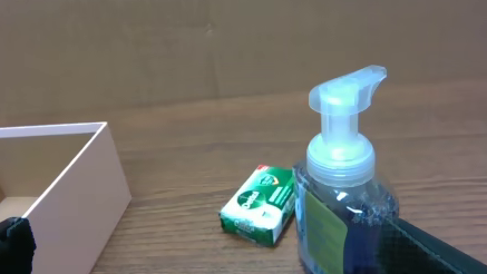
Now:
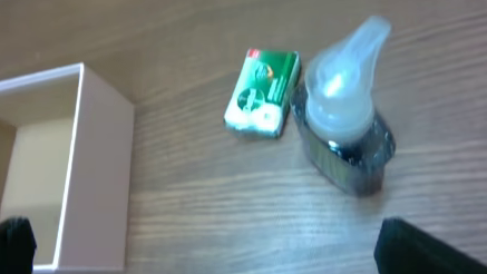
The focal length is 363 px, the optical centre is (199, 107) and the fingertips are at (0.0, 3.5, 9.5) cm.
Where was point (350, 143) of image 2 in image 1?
[353, 190]
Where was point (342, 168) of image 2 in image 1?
[340, 231]
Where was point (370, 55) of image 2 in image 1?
[367, 86]
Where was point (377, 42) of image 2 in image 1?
[374, 79]
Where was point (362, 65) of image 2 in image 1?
[360, 93]
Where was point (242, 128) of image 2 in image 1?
[236, 221]
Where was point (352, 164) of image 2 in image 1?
[353, 212]
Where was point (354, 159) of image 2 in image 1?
[357, 208]
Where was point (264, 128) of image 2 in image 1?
[260, 225]
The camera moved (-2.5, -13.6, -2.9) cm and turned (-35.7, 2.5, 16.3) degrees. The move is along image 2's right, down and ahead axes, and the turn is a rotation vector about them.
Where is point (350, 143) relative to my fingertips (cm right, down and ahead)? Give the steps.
Match in image 1: (353, 190)
Lens distortion: small
With the camera's turn undone = (353, 190) rotated by (35.7, -2.5, -16.3) degrees = (332, -93)
Disparity in y = -93 - 143 = -236 px
Pixels from centre = -93 - 107 = -200 px
Depth = (focal length * move down - pixels from centre * move ahead) / disparity = (363 * (-13.6) - (-200) * (-2.9)) / (-236) = (-4936.8 - 580) / (-236) = -5516.8 / (-236) = 23.4 cm
Right of the camera = (x - centre x) * depth / focal length = (350 - 199) * 23.4 / 363 = 9.7 cm
Down from the camera = (y - centre y) * depth / focal length = (143 - 107) * 23.4 / 363 = 2.3 cm
Offset = (right, down, depth) - fingertips = (9.7, 2.3, 23.4) - (0.0, 3.5, 9.5) = (9.7, -1.2, 13.9) cm
If I closed now, would that point be between the fingertips? no
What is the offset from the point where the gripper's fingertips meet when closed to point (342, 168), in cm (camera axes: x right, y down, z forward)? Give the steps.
Match in image 1: (340, 231)
Lens distortion: small
With the camera's turn undone = (340, 231) rotated by (35.7, -2.5, -16.3) degrees = (321, -43)
Disparity in y = -43 - 168 = -211 px
Pixels from centre = -43 - 107 = -150 px
Depth = (focal length * move down - pixels from centre * move ahead) / disparity = (363 * (-13.6) - (-150) * (-2.9)) / (-211) = (-4936.8 - 435) / (-211) = -5371.8 / (-211) = 25.5 cm
Right of the camera = (x - centre x) * depth / focal length = (342 - 199) * 25.5 / 363 = 10.0 cm
Down from the camera = (y - centre y) * depth / focal length = (168 - 107) * 25.5 / 363 = 4.3 cm
Offset = (right, down, depth) - fingertips = (10.0, 4.3, 25.5) - (0.0, 3.5, 9.5) = (10.0, 0.8, 16.0) cm
If I closed now, would that point be between the fingertips? no
